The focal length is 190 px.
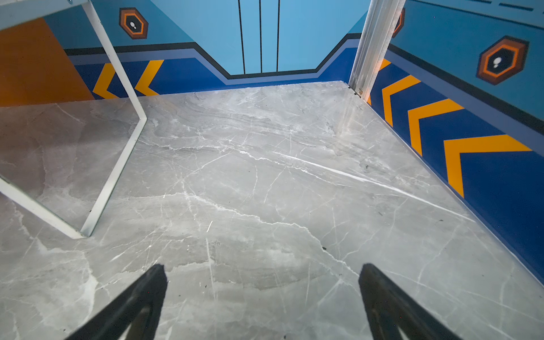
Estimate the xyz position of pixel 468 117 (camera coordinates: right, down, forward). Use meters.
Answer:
(0.275, -0.059, 0.258)

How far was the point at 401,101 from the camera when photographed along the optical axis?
1.194ft

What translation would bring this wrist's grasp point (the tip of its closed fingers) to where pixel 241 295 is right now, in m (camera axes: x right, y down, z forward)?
(-0.019, 0.051, 0.064)

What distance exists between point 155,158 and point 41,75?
1.061 feet

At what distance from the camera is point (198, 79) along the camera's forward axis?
41.4 centimetres

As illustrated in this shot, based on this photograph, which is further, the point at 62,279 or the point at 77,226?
the point at 77,226

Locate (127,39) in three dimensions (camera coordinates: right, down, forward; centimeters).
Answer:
(-25.2, -21.4, 34.9)

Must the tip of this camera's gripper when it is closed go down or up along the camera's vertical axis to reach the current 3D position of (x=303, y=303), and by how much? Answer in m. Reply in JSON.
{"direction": "down", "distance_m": 0.055}

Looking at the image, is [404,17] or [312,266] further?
[404,17]

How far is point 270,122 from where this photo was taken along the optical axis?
0.322 metres

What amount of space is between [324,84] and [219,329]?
0.423 meters

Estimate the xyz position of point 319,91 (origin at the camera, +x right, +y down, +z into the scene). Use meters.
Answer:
(0.112, -0.142, 0.398)

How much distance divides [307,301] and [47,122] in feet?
1.558

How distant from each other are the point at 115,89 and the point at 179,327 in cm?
44.3

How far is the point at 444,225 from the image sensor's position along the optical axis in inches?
7.80

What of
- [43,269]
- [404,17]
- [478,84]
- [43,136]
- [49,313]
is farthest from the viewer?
[404,17]

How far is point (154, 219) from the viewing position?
20.5cm

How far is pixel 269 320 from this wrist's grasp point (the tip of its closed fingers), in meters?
0.082

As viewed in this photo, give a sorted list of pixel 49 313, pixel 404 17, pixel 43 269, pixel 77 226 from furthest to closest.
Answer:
pixel 404 17 > pixel 77 226 > pixel 43 269 > pixel 49 313

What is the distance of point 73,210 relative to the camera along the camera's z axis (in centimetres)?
21.2

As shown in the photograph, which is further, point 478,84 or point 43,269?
point 478,84

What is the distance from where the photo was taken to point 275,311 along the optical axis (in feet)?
0.495

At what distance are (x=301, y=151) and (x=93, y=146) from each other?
0.308 meters

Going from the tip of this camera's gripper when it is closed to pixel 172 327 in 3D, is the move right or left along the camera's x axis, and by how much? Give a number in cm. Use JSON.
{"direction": "left", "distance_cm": 6.9}

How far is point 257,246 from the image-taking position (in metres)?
0.185

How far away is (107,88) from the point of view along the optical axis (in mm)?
396

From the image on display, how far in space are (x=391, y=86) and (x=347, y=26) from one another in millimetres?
145
